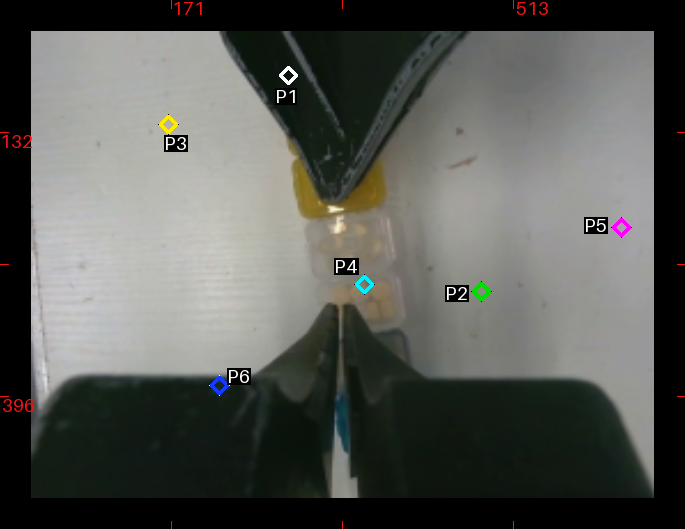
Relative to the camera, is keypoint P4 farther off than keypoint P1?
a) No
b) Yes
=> b)
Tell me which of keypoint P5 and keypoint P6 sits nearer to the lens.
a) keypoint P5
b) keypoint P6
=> b)
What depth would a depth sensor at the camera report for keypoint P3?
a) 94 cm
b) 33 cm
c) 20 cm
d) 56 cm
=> c)
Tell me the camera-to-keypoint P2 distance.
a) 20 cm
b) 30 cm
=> a)
